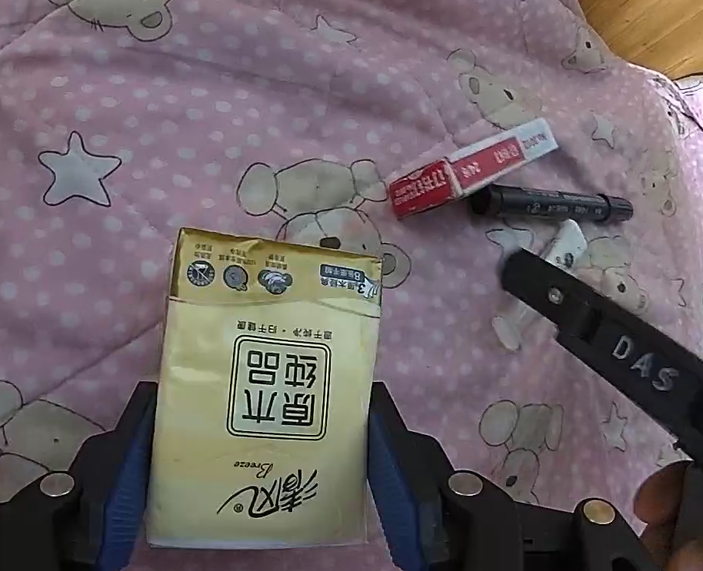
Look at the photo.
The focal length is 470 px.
camera to the pink bear quilt @ x=230, y=58 distance pls

The camera is 0.158 m from the pink bear quilt @ x=230, y=58.

Out of the spot at x=451, y=71 and the yellow tissue pack @ x=268, y=396, which is closer in?

The yellow tissue pack @ x=268, y=396 is closest.

How far does the camera sit from the spot at x=189, y=490?

Estimated at 0.090 m.

What's the distance between the pink bear quilt @ x=230, y=58 and the yellow tissue pack @ x=268, y=396?

Straight line: 0.126 m.

